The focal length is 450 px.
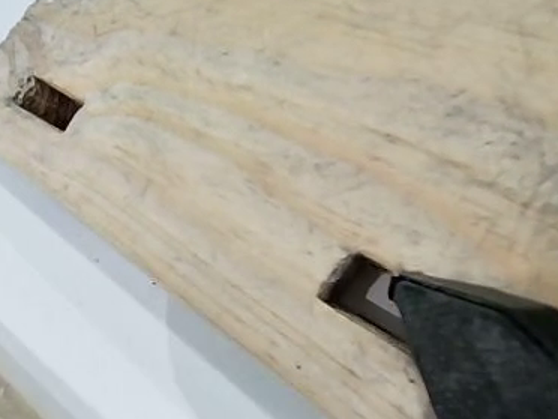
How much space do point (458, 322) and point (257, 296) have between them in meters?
0.047

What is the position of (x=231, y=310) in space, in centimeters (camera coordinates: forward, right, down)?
(10.9, -1.1, 2.4)

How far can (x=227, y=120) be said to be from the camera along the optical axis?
13.1 cm

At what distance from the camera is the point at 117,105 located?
0.153 m

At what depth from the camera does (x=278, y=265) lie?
10.9 centimetres

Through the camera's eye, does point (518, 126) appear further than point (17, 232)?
No

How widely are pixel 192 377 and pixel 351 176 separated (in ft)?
0.224

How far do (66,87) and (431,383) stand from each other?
157 millimetres

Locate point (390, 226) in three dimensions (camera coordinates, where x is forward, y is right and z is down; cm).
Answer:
(10.4, 2.4, 0.4)

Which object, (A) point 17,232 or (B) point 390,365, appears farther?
(A) point 17,232

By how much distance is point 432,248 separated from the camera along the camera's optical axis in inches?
3.92

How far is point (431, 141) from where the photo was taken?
11.0cm

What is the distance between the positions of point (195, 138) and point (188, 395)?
0.073 meters

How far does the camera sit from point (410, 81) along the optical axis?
11.8cm

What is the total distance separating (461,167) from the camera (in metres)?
0.106

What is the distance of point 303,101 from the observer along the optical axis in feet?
0.408

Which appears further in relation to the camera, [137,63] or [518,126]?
[137,63]

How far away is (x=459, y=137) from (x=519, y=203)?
0.019 meters

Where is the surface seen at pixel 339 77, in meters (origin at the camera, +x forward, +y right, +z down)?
(0.124, 0.014, -0.032)

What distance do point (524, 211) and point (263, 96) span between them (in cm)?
6.8

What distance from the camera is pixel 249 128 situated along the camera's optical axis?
12.7 centimetres
